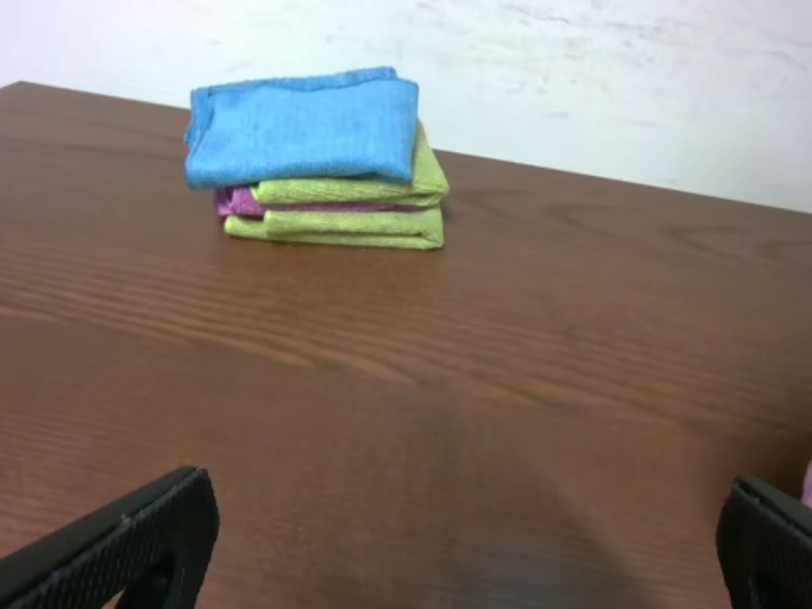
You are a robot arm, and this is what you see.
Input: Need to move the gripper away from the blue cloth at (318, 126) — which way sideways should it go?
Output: Right.
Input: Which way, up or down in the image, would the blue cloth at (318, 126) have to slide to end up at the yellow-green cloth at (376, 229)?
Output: Down.
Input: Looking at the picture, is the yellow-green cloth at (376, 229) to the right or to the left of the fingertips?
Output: Left.
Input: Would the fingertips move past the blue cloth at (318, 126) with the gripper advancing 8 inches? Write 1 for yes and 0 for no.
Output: 0
